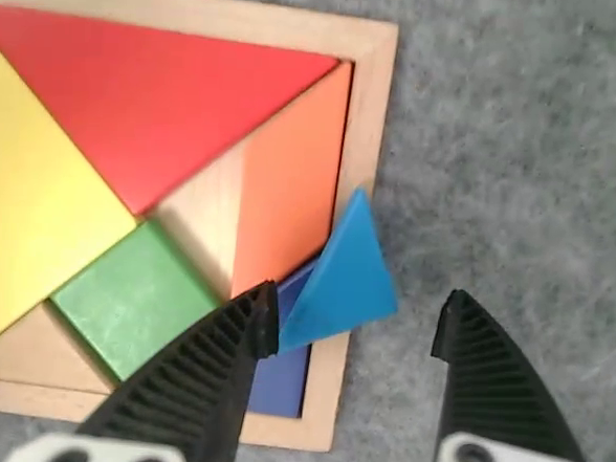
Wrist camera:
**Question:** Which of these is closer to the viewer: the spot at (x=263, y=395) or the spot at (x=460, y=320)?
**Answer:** The spot at (x=460, y=320).

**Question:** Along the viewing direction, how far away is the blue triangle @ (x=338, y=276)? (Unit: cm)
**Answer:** 12.0 cm.

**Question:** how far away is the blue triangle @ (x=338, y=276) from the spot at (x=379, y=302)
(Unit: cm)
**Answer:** 1.3 cm.

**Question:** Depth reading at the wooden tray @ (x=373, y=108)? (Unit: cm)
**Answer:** 12.5 cm.

